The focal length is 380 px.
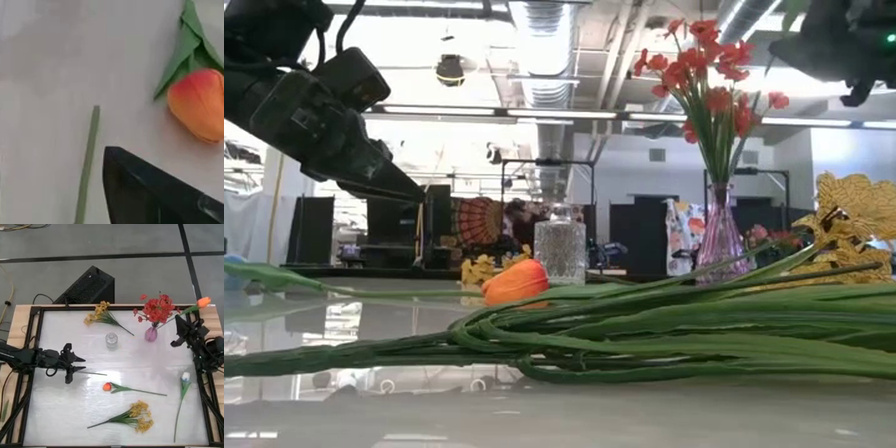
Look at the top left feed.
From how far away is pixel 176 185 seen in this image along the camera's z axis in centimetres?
8.6

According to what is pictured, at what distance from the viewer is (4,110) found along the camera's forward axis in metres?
0.232

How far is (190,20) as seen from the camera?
0.311m

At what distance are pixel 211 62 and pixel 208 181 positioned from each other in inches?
3.46

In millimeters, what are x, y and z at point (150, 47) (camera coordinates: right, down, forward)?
(28, -49, 304)

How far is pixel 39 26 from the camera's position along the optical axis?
0.294m

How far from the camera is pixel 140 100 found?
0.868 feet

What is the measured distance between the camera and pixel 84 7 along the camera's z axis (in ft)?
1.058

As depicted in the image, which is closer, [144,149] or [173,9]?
[144,149]

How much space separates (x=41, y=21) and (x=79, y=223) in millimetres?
168

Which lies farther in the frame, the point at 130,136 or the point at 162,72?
the point at 162,72

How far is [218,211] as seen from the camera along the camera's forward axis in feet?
0.244

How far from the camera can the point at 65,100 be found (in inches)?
9.83

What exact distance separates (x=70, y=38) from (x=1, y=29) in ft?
0.177

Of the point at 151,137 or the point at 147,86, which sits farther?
the point at 147,86

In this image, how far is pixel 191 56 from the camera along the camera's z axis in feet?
0.922

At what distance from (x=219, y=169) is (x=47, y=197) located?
103 mm

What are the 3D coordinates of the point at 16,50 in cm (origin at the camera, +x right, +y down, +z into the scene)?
(-6.9, -4.5, 27.1)

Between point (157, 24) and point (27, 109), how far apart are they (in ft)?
0.471

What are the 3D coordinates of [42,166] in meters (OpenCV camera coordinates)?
(-0.039, 0.031, 0.214)

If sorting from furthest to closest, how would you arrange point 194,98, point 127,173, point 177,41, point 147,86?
point 177,41 → point 147,86 → point 194,98 → point 127,173

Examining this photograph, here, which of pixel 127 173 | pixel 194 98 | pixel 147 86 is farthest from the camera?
pixel 147 86
